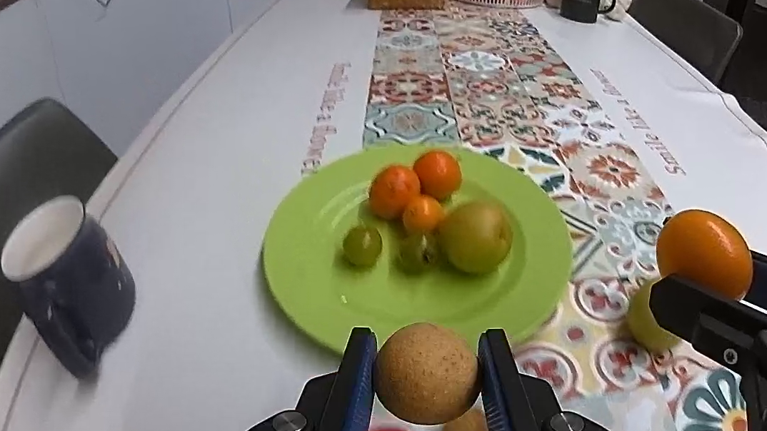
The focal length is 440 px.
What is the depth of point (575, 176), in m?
0.403
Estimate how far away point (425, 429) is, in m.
0.227
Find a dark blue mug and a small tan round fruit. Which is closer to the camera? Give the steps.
Dark blue mug: at (68, 272), depth ≈ 20.6 cm
Small tan round fruit: at (425, 374), depth ≈ 10.4 cm
Compare the depths: 10.4 < 20.6
Answer: small tan round fruit
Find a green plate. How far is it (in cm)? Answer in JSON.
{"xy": [326, 297], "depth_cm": 27.9}
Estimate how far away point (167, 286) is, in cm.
29.5
